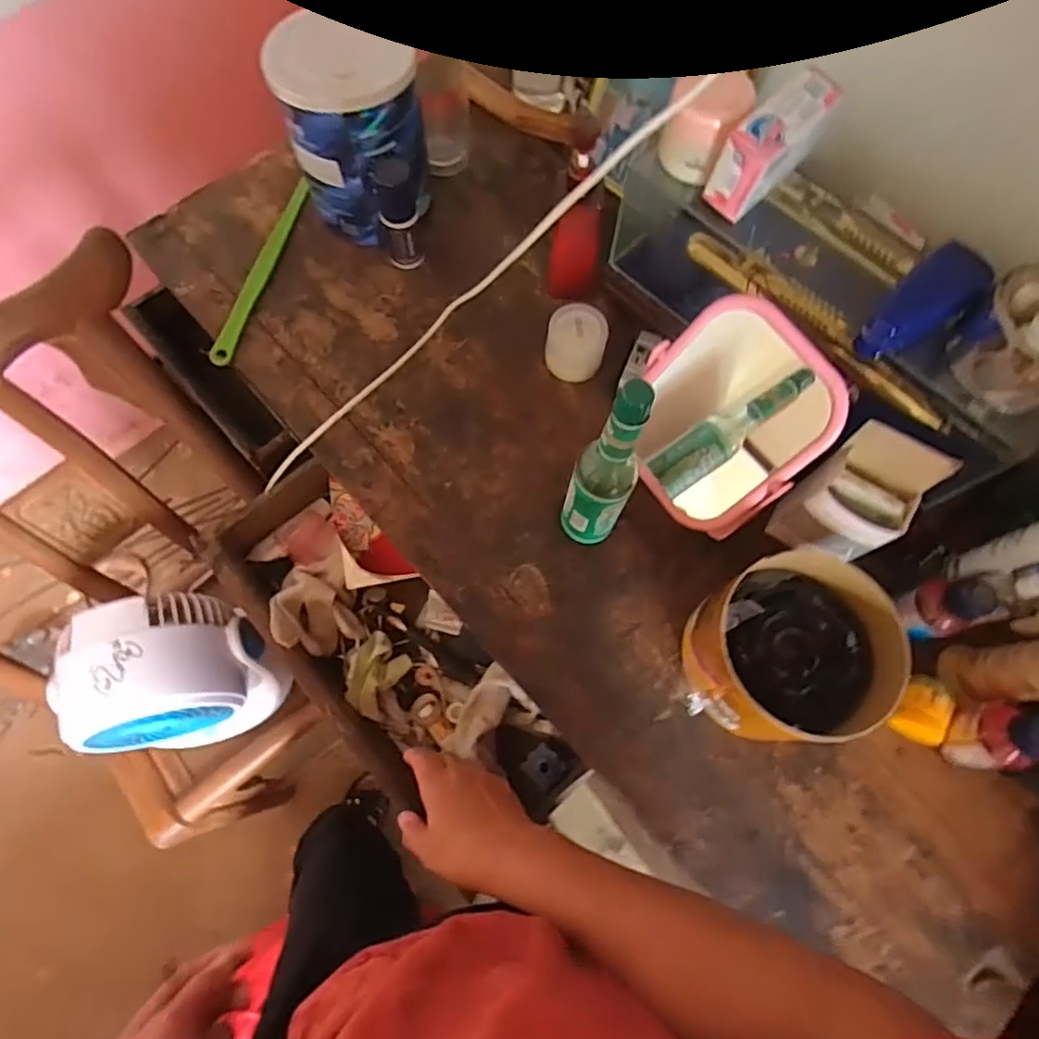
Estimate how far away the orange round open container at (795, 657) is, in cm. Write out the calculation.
Edge pixels: (680, 645), (910, 645)
Physical size ≈ 18.8 cm
Size in the image = 910 - 680 = 230 px
Focal length ≈ 610 px
Depth = focal length · physical size / size in the image = 610 · 18.8 / 230 = 49.9 cm
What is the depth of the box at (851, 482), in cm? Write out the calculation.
Edge pixels: (791, 547), (912, 437)
Physical size ≈ 13.9 cm
Size in the image = √((912 - 791)² + (547 - 437)²) = 164 px
Depth = focal length · physical size / size in the image = 610 · 13.9 / 164 = 51.7 cm
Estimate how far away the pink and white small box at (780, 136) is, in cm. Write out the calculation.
Edge pixels: (832, 80), (708, 205)
Physical size ≈ 13.6 cm
Size in the image = √((832 - 708)² + (205 - 80)²) = 176 px
Depth = focal length · physical size / size in the image = 610 · 13.6 / 176 = 47.1 cm
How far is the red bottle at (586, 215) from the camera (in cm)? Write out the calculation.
Edge pixels: (590, 114), (568, 300)
Physical size ≈ 17.9 cm
Size in the image = √((590 - 568)² + (300 - 114)²) = 187 px
Depth = focal length · physical size / size in the image = 610 · 17.9 / 187 = 58.4 cm
